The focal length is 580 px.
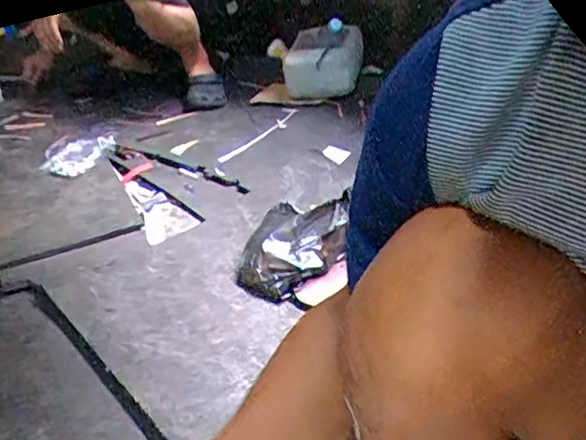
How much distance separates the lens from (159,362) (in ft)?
2.61

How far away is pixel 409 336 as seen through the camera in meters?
0.24

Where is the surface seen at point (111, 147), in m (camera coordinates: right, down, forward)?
(-0.393, -0.157, 1.255)

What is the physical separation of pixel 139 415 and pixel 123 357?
0.315 ft

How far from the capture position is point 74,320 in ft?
2.78

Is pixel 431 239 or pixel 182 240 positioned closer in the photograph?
pixel 431 239

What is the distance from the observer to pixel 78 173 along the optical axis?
1.22m

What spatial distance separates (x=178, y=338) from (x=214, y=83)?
86.3 cm

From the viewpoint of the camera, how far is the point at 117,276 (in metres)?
0.93

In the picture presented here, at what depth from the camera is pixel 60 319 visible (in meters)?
0.85

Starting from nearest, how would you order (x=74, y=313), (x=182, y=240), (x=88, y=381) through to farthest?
(x=88, y=381) < (x=74, y=313) < (x=182, y=240)

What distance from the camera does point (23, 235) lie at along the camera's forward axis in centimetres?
106.5

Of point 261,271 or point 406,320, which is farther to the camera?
point 261,271

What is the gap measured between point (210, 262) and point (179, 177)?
0.871 ft

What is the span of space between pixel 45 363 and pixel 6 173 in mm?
634

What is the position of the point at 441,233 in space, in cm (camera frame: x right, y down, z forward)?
(6.4, 0.6, 24.9)

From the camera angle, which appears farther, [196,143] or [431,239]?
[196,143]

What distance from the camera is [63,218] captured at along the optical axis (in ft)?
3.57

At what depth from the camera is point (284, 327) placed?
0.87 meters

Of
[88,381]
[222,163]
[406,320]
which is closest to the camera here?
[406,320]

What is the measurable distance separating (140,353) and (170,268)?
0.585 ft

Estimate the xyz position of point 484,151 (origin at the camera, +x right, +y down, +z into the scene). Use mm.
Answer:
(80, -28, 241)

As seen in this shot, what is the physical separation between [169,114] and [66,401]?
85.7cm
